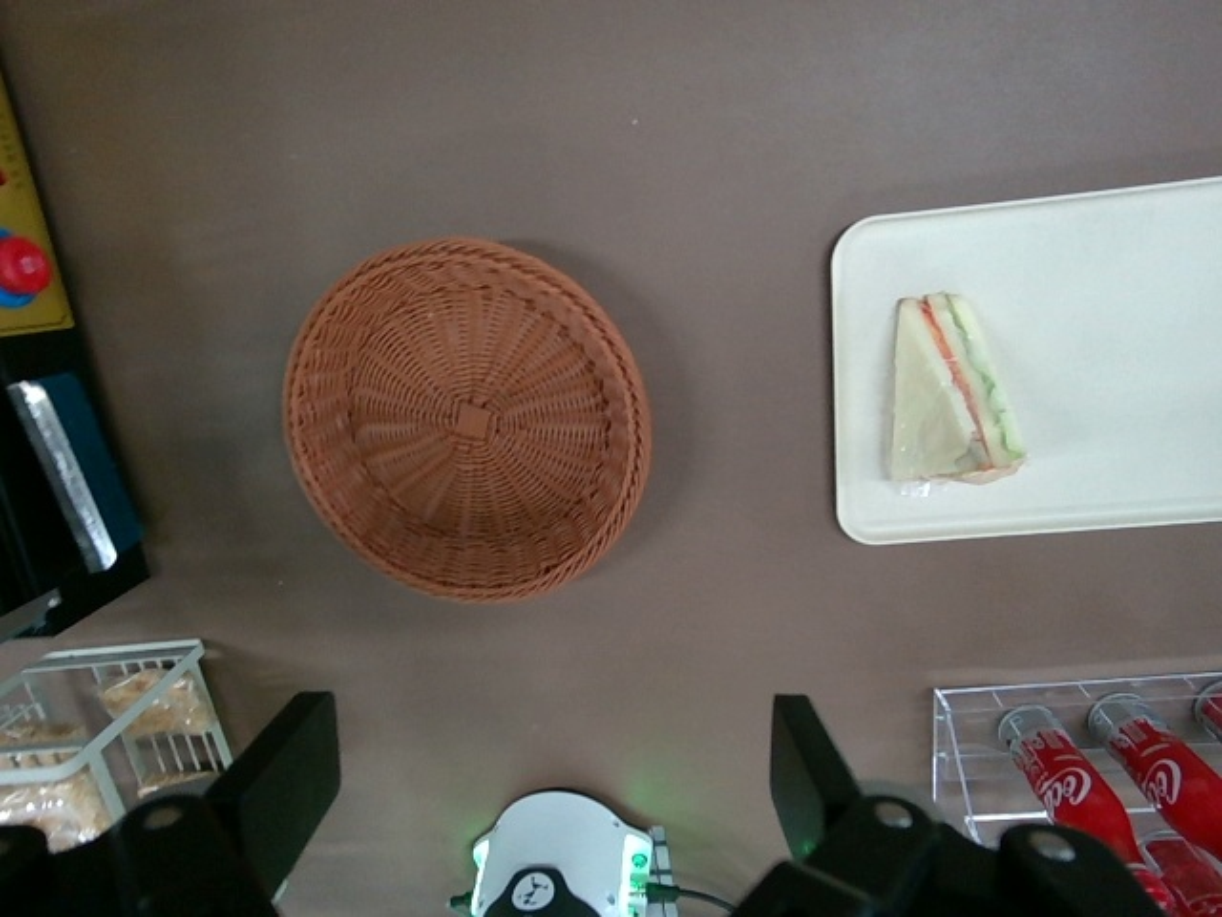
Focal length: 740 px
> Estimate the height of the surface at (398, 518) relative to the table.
Its height is 0.021 metres.
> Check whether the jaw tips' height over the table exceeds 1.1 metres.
No.
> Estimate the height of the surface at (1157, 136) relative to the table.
Its height is 0.000 metres.
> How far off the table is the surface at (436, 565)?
Its height is 0.039 metres.
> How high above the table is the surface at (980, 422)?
Its height is 0.053 metres.
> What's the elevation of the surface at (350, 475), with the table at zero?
It's 0.025 metres up.
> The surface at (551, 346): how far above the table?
Its height is 0.016 metres.
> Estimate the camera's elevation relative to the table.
It's 0.600 metres up.
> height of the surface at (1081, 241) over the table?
Its height is 0.000 metres.
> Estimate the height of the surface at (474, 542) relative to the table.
It's 0.019 metres up.
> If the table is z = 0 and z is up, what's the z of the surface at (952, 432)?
Its height is 0.032 metres.
